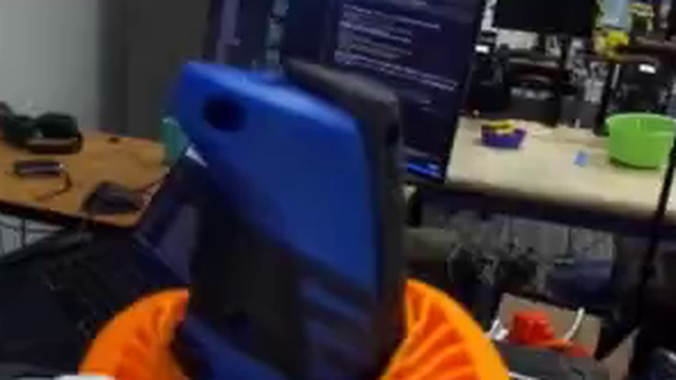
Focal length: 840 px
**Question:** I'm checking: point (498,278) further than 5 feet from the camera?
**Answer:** Yep

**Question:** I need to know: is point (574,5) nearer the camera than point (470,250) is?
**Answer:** Nope

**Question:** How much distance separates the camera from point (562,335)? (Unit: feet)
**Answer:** The camera is separated from point (562,335) by 4 feet.

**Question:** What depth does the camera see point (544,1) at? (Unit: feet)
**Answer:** From where the picture was taken, point (544,1) is about 16 feet away.

